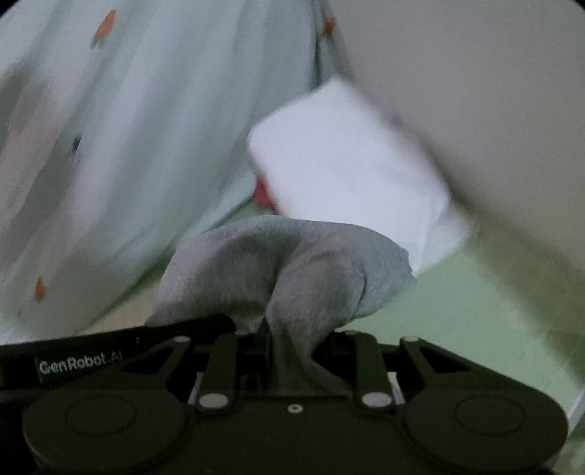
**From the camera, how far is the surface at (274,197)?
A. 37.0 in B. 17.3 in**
B

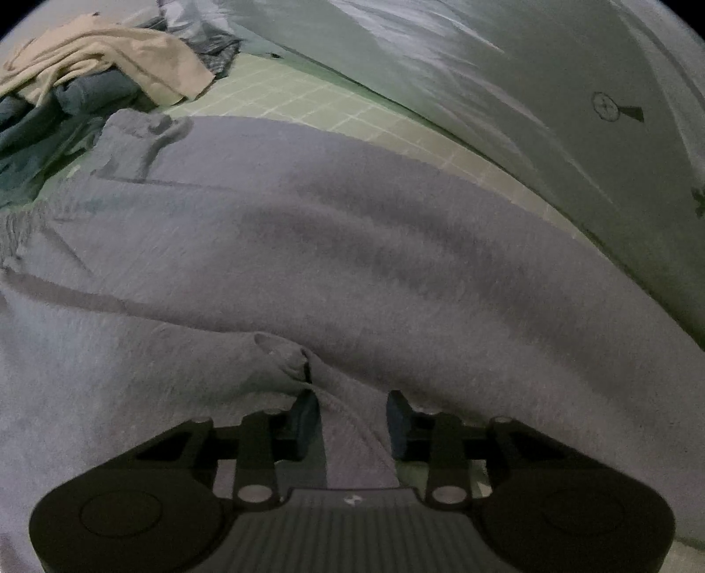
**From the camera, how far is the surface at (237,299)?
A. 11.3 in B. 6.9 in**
B

